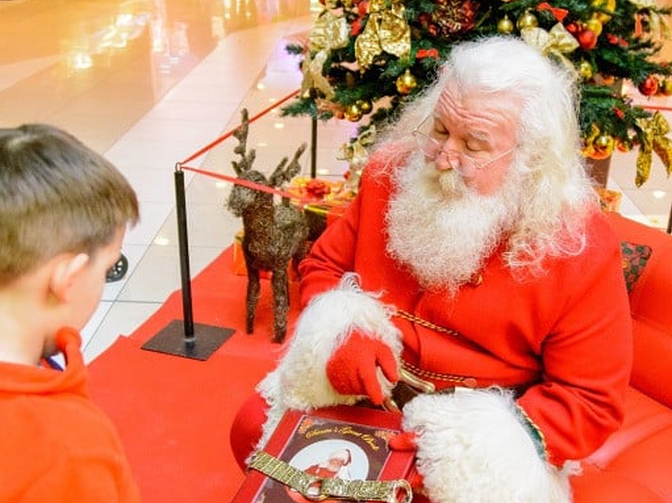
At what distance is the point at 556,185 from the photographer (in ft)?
6.37

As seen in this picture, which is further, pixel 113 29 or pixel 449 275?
pixel 113 29

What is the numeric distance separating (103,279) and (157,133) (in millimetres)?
5488

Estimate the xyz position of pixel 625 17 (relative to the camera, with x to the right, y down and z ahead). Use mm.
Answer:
(1084, -872, 3156)

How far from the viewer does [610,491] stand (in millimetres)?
1984

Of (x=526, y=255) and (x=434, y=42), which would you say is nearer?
(x=526, y=255)

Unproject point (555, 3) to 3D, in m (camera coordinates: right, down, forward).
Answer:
(0.78, -0.87, 2.98)

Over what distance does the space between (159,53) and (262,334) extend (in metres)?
6.28

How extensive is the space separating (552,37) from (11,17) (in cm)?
942

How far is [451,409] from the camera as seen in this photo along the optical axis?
1.83 meters

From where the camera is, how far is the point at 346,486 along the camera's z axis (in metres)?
1.75

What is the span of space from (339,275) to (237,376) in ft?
3.77

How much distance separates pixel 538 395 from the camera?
1.91m

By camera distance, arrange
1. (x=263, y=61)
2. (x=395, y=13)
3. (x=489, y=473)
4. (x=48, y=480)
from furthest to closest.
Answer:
(x=263, y=61), (x=395, y=13), (x=489, y=473), (x=48, y=480)

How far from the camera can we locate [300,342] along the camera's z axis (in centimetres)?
206

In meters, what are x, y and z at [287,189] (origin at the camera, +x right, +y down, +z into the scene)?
(-0.22, -0.28, 3.90)

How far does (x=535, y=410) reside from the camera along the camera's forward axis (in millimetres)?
1884

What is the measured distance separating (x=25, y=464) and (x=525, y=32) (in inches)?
92.0

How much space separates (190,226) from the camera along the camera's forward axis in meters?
4.83

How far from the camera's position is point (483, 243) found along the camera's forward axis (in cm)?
196

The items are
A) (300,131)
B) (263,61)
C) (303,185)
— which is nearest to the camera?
(303,185)

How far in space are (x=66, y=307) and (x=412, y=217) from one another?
1.13 meters
